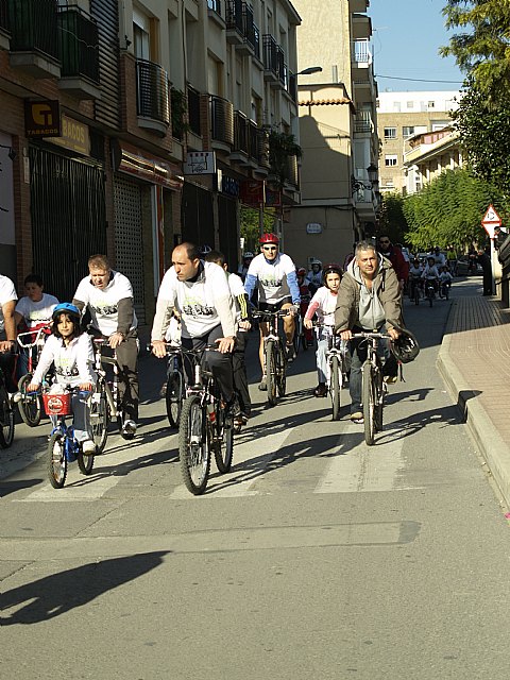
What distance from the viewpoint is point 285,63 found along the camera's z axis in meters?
45.9

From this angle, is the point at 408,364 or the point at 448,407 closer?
the point at 448,407

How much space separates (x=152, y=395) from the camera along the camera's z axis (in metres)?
15.5

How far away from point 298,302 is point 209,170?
14964 mm

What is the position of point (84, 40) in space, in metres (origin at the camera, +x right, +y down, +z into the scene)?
(-2.90, -5.09, 20.12)

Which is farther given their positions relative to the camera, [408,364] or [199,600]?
[408,364]

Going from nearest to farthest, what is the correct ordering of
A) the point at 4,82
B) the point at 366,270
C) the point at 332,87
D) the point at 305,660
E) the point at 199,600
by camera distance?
the point at 305,660, the point at 199,600, the point at 366,270, the point at 4,82, the point at 332,87

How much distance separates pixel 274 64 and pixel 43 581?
37.8 meters

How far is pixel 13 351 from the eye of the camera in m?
11.8

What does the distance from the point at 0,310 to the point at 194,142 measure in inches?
752

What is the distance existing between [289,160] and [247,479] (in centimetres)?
3396

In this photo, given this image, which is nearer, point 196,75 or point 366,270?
point 366,270

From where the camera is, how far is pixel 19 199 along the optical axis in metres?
18.3

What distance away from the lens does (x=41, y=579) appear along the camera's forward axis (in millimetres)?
6035

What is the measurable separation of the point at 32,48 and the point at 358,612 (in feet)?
44.8

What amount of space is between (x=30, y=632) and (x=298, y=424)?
701 centimetres

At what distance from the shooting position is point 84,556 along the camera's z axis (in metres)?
6.57

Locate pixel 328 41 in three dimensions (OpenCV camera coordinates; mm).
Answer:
(3811, -15383, 61000)

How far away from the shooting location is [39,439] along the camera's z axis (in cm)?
1188

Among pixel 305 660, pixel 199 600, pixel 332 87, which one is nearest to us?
pixel 305 660

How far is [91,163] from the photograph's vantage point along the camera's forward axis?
73.4 feet

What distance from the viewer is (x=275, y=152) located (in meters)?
39.8

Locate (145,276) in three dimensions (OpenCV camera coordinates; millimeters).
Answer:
(-2486, -1429, 26719)
